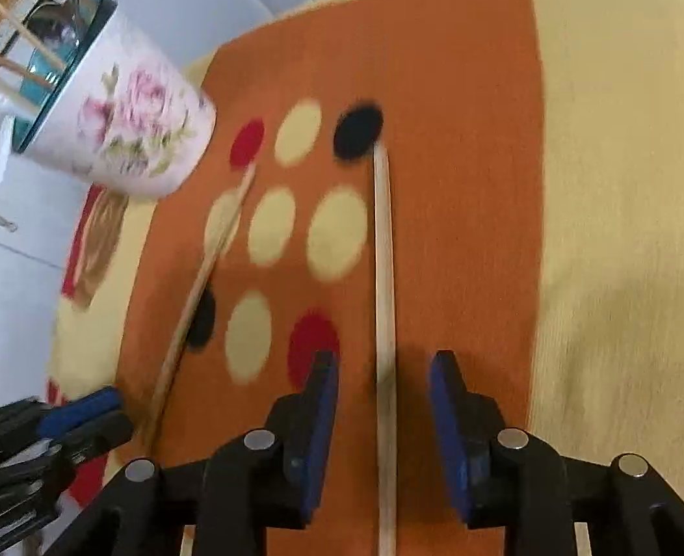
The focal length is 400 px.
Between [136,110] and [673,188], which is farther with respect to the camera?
[136,110]

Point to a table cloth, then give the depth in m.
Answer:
[634, 126], 0.116 m

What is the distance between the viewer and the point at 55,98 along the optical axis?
0.527 feet

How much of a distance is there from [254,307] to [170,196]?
0.438 ft

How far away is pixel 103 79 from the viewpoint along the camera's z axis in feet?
0.58

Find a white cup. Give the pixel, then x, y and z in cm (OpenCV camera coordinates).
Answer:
(133, 132), at (-12.9, -8.6, 20.9)

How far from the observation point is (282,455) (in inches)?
3.06

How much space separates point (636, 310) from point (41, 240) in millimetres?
828

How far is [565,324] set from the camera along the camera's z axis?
0.381 ft

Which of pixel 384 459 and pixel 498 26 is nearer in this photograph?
pixel 384 459

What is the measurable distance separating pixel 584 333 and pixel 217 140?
0.801ft

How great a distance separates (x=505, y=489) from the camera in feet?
0.23

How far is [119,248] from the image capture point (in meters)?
0.29

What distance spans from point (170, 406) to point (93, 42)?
20.9cm

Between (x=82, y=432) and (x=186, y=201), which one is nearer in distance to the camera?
(x=82, y=432)

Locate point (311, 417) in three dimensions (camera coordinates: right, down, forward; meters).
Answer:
(-0.007, 0.032, 0.088)

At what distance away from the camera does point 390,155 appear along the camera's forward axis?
17.3cm

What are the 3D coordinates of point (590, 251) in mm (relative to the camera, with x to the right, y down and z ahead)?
(84, -8, 117)

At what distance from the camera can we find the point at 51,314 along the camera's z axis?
0.62 meters
